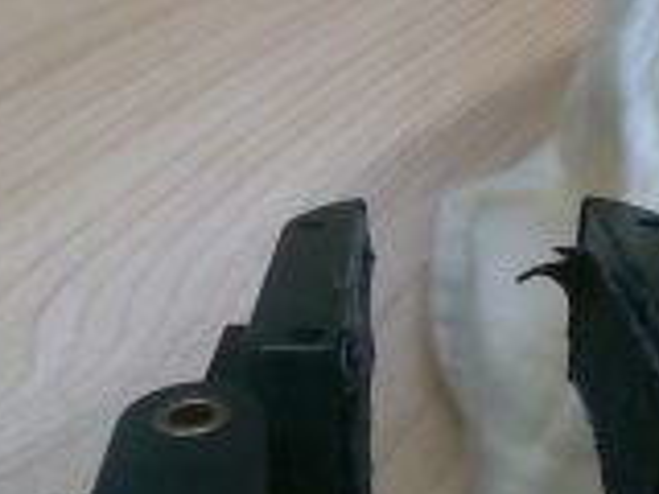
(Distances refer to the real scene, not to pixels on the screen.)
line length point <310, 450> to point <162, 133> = 5 inches
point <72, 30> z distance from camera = 8 inches
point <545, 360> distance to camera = 6 inches
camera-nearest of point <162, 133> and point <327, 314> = Point <327, 314>
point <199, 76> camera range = 8 inches
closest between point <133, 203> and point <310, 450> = Point <310, 450>
